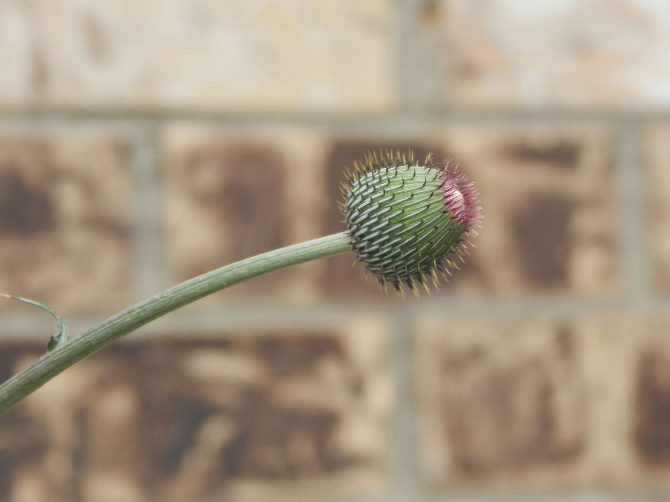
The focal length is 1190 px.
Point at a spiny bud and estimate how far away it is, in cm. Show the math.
Position in the image: (409, 217)
Edge pixels: (355, 162), (457, 268)
Size in pixels = √((457 − 355)² + (268 − 162)²) = 147 px
Real size ≈ 2.6 cm
Depth = focal length × real size / size in pixels = 1190 × 2.6 / 147 = 21.0 cm
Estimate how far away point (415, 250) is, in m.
0.209
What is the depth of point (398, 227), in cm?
21.2
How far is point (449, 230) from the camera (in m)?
0.208
